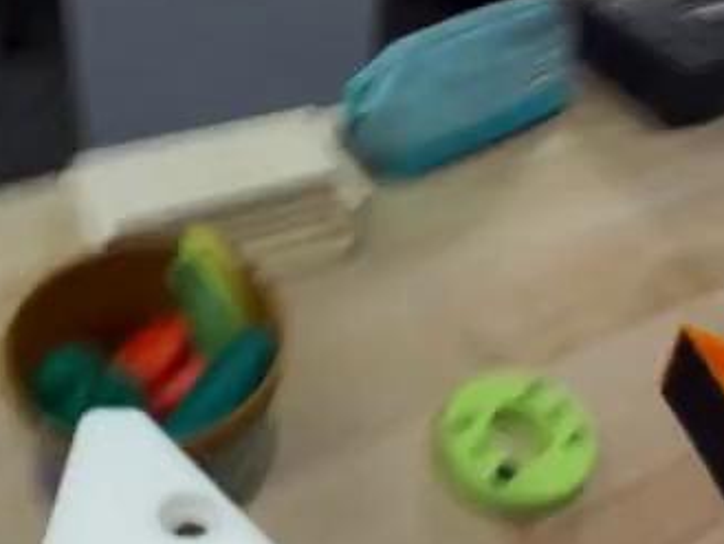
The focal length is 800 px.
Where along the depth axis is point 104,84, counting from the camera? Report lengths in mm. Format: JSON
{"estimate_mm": 1502}
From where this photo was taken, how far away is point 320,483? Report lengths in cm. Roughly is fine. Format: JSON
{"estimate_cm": 45}
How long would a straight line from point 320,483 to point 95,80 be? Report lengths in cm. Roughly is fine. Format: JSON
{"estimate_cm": 124}
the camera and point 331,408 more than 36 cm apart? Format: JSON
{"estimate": true}
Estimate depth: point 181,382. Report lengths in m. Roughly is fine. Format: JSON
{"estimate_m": 0.42}
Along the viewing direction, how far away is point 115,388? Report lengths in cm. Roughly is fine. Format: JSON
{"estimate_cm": 39}
